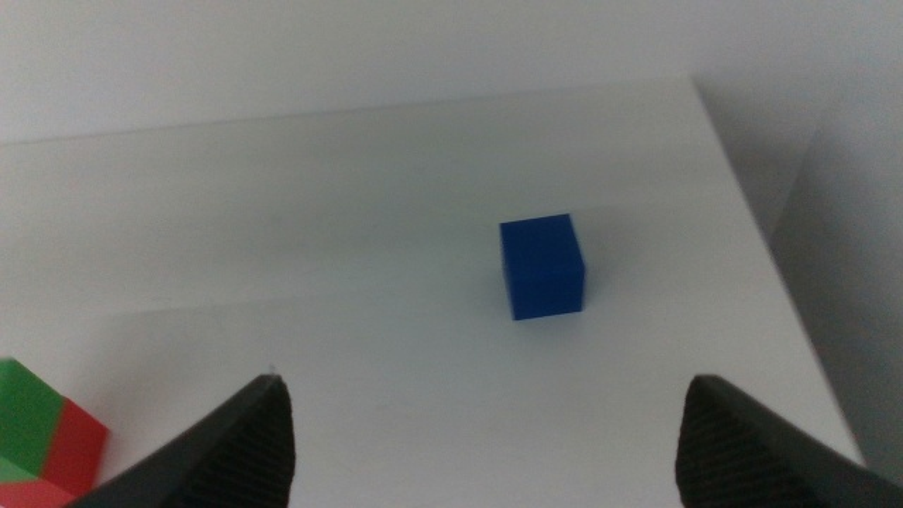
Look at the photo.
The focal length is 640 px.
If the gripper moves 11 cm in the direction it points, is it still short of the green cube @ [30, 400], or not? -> Yes.
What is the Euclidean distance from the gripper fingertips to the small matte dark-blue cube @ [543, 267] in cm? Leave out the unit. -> 29.9
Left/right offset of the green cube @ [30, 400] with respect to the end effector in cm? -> left 23.9
